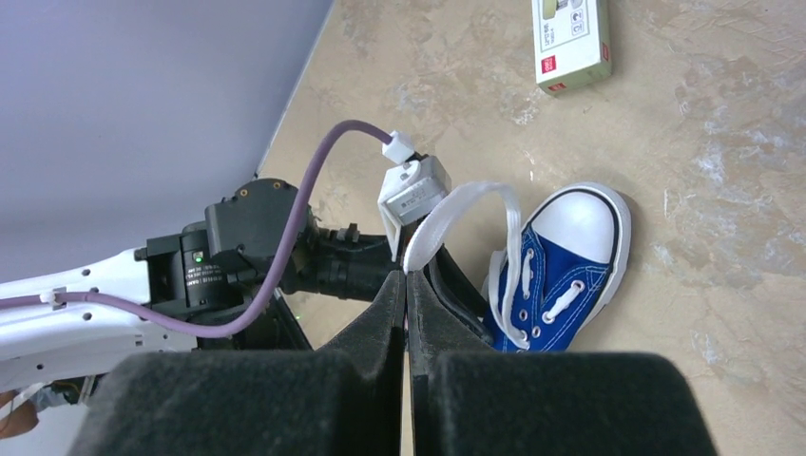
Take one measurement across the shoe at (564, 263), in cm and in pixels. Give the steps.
Physical size ≈ 15.6 cm
Endpoints: (494, 340), (623, 200)
Size in the image = sqrt((623 - 494)^2 + (340 - 200)^2) = 190 px
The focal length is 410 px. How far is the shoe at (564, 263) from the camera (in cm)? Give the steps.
Depth = focal length * physical size / size in the image = 410 * 15.6 / 190 = 33.7 cm
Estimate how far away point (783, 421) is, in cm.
26.5
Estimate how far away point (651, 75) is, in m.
0.326
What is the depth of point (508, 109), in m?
0.408
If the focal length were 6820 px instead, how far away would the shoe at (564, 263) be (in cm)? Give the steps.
Depth = focal length * physical size / size in the image = 6820 * 15.6 / 190 = 560.0 cm
